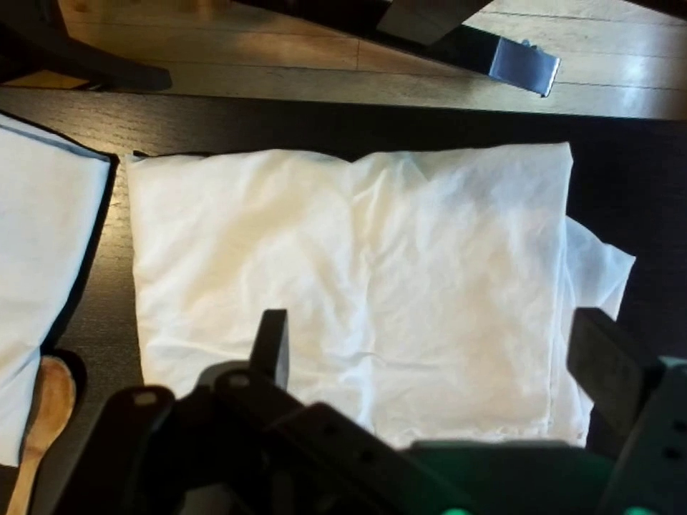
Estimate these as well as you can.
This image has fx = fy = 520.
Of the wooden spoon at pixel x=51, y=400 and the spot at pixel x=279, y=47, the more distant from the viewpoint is the spot at pixel x=279, y=47.
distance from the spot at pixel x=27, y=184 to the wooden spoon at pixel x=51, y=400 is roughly 17.1 centimeters
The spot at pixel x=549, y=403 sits 42.9 centimeters from the camera.
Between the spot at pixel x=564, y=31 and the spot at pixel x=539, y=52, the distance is 18.3 centimeters.
